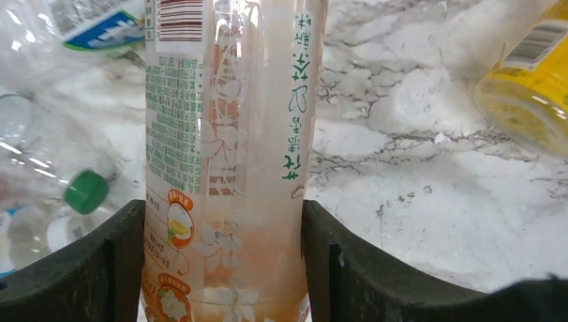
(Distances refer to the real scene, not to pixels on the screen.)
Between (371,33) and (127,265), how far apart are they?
0.243 m

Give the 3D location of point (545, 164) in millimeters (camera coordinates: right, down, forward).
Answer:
(176, 2, 291)

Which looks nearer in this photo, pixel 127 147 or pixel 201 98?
pixel 201 98

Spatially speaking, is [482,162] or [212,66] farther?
[482,162]

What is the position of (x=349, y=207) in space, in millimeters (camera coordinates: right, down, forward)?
(47, 34, 308)

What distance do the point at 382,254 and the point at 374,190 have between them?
8.35 inches

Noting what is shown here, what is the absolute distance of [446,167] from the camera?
29.8 cm

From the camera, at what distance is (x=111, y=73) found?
1.042 feet

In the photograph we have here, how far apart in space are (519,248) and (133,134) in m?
0.298

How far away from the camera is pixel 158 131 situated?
0.388 ft

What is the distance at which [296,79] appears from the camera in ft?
0.375

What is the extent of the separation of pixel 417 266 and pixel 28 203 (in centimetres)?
32.3

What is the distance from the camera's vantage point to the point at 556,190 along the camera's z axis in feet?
0.957

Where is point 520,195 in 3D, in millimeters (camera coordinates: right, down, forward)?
(161, 24, 295)

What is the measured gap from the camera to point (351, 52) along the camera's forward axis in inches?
11.68

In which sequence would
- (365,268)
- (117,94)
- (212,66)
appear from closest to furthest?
(365,268)
(212,66)
(117,94)

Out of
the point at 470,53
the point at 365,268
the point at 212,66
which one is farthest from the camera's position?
the point at 470,53

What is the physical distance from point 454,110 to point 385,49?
6.3cm

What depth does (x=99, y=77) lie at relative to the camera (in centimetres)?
31.9

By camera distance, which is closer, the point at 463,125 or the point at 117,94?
the point at 463,125

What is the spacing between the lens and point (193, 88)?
0.108m

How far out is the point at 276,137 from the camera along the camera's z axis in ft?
0.378
